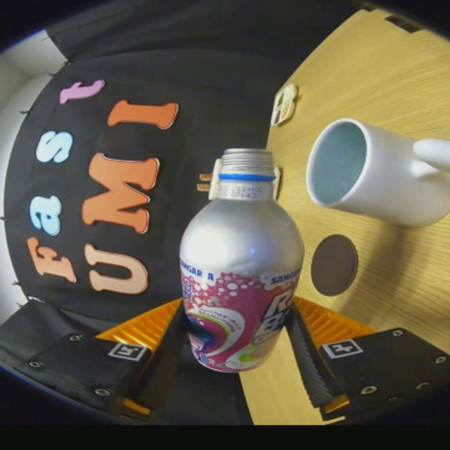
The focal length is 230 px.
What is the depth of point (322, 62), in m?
0.284
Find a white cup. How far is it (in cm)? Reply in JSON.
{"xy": [382, 172], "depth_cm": 10.6}
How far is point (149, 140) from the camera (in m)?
0.741
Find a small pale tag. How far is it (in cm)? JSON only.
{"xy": [283, 104], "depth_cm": 46.5}
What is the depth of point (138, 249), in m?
0.886
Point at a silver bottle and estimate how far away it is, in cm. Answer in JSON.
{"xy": [242, 253], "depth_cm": 9.4}
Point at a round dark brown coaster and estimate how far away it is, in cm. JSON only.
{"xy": [334, 265], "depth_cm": 26.2}
